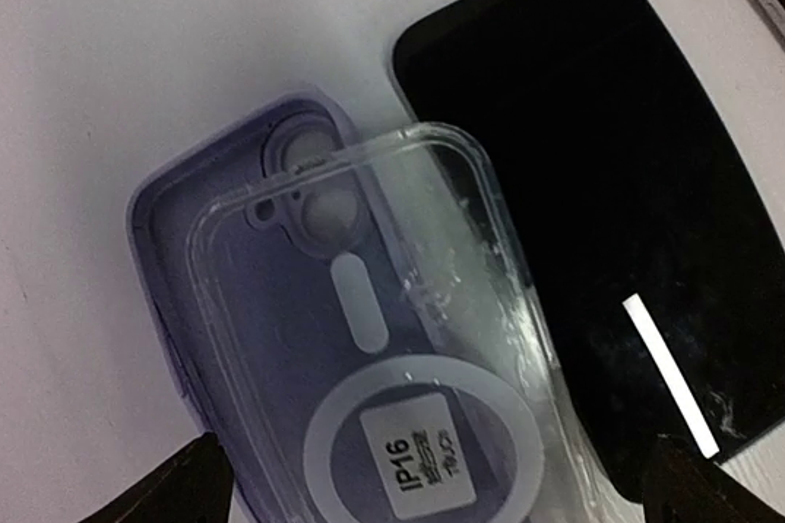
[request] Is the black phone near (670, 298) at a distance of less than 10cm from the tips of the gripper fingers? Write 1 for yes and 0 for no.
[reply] 1
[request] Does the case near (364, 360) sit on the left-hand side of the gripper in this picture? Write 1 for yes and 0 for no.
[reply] 1
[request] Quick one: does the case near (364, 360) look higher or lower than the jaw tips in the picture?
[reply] In the picture, the case near (364, 360) appears higher than the jaw tips.
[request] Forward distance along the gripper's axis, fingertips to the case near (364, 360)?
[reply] The case near (364, 360) is 36mm ahead.
